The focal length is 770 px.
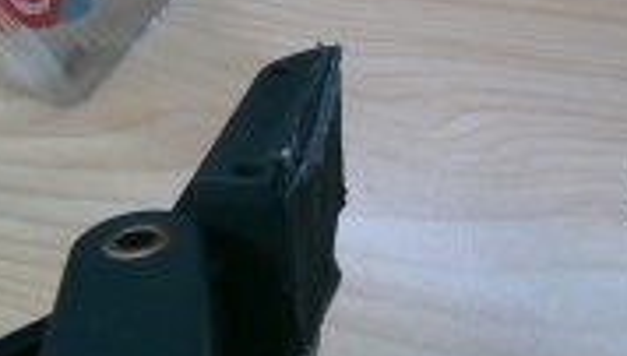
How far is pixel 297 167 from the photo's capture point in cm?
8.0

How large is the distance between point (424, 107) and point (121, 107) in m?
0.106

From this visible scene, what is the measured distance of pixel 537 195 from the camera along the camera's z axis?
21.4 centimetres

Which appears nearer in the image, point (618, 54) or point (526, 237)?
point (526, 237)

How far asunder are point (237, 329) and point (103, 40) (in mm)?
217

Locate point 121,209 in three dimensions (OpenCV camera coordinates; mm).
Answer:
(-58, 9, 251)

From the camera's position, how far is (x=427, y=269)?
0.691 feet

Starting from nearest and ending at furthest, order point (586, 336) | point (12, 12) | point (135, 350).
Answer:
point (135, 350), point (586, 336), point (12, 12)

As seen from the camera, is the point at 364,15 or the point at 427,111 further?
the point at 364,15

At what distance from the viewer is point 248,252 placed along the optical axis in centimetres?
7.8

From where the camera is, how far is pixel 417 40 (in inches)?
10.13

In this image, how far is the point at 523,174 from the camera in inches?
8.60

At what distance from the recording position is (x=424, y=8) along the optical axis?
0.867ft

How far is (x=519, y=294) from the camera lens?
200 millimetres

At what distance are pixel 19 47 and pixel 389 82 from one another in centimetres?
12.0

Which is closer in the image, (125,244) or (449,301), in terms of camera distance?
(125,244)

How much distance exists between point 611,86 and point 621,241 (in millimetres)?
54

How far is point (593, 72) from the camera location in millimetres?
231

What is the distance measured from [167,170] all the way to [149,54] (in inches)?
2.15

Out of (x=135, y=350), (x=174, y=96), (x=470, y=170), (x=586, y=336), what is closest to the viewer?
(x=135, y=350)

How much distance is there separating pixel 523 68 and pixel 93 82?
150 mm

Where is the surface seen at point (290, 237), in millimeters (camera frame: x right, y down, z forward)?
(-2, 6, 77)

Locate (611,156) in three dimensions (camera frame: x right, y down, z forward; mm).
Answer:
(86, -6, 213)
